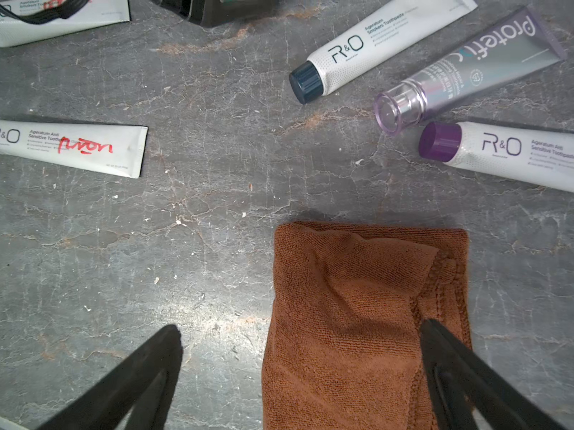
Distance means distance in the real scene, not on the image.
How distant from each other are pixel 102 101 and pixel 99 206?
0.340 ft

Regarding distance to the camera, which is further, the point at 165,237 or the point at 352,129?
the point at 165,237

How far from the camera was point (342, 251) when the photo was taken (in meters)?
0.186

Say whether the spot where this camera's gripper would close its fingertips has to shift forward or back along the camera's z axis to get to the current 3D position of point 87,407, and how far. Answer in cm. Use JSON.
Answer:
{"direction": "back", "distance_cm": 3.1}

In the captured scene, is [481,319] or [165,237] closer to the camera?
[481,319]

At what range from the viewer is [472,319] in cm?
19.1

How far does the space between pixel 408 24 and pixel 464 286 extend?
0.685ft

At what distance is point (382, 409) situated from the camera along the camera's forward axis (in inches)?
6.86

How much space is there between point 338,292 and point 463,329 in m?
0.091

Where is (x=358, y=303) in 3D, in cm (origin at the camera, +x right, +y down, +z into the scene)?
(5.5, 6.3, 18.3)

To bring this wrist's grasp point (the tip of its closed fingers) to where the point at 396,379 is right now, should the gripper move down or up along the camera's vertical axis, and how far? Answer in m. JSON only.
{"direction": "down", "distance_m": 0.062}

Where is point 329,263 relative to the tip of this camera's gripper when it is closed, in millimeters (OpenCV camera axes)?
(28, -14, 91)

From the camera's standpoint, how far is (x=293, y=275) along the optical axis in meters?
0.177

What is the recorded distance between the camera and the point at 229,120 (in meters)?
0.237

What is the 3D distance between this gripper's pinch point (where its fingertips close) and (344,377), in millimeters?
105

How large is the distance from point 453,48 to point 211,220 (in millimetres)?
268

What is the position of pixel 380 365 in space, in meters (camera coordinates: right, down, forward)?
(0.066, 0.098, 0.168)

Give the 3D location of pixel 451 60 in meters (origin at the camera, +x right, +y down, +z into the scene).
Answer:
(0.134, -0.117, 0.186)

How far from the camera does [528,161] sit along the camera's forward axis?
0.171 metres

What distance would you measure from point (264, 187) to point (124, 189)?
0.469 feet

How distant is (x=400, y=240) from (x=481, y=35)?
0.592 ft

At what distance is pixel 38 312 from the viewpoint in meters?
0.254

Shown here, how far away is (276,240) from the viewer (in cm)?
19.3

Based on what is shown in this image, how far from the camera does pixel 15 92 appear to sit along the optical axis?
27.9cm

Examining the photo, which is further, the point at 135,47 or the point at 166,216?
the point at 135,47
